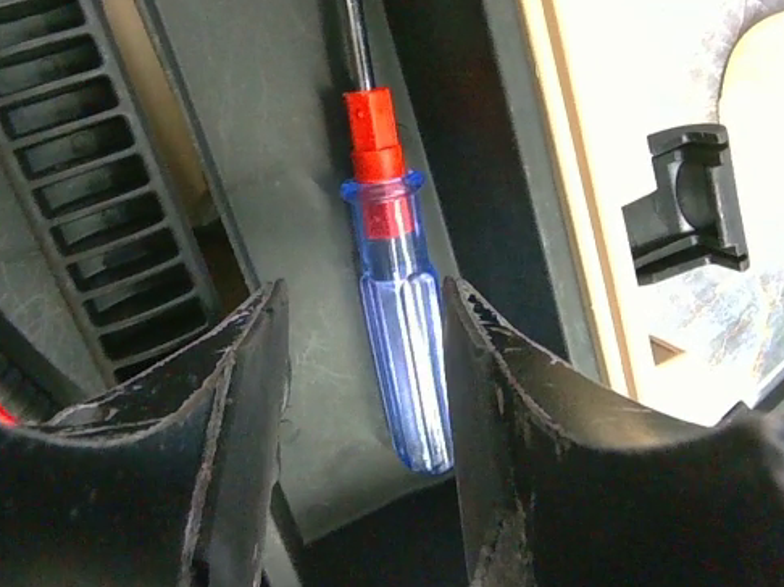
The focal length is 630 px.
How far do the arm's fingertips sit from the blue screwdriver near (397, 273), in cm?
Estimated at 3.3 centimeters.

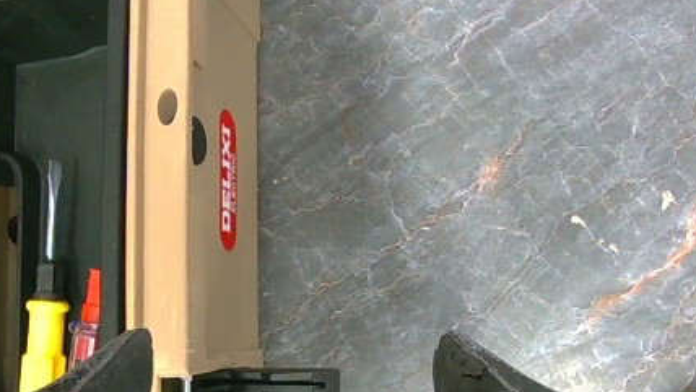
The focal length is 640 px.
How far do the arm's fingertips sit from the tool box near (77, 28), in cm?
Estimated at 21.8 centimeters.

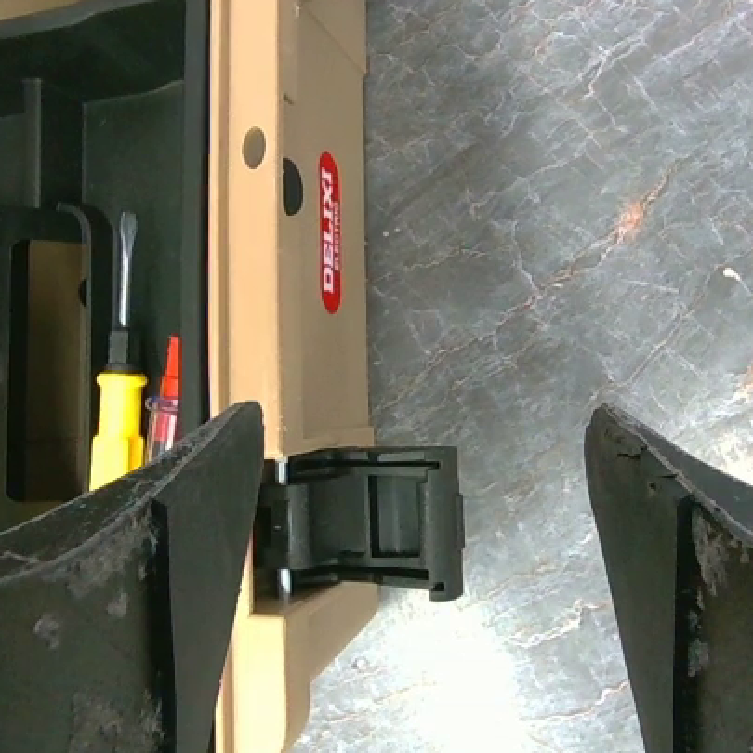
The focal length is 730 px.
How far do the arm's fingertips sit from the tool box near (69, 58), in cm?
Estimated at 23.8 centimeters.

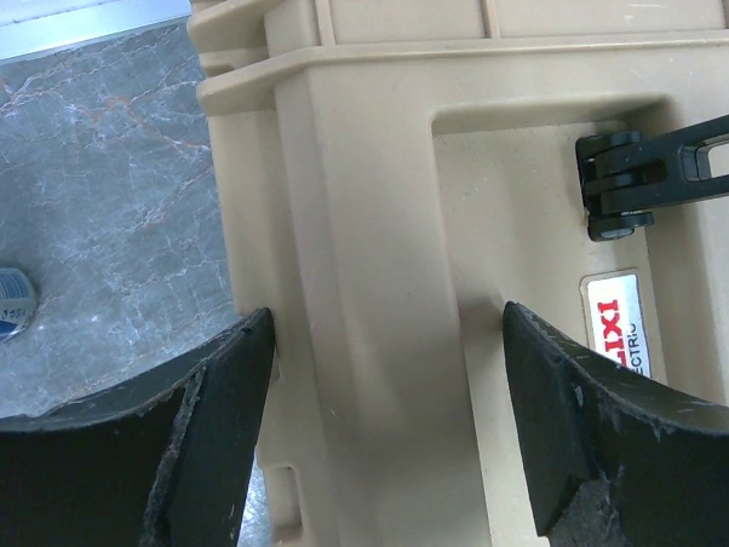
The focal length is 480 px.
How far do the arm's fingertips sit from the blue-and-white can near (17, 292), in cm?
Estimated at 25.5 centimeters.

